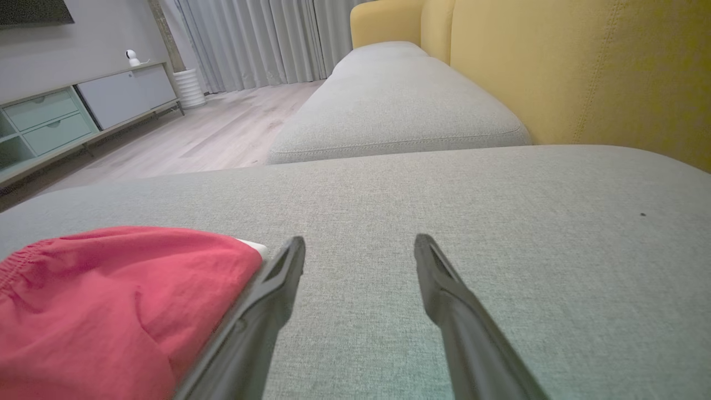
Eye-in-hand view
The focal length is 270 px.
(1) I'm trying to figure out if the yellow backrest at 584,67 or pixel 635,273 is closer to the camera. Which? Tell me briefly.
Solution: Pixel 635,273, I think.
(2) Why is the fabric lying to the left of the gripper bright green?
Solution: It isn't green; the fabric on the left is pinkish red.
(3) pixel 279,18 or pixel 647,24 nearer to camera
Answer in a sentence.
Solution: Pretty sure it's pixel 647,24.
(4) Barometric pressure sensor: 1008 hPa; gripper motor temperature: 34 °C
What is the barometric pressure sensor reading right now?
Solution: 1008 hPa
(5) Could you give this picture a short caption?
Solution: A gripper reaches over a sofa seat with a piece of fabric lying on it.
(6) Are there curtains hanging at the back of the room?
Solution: Yes, there are.
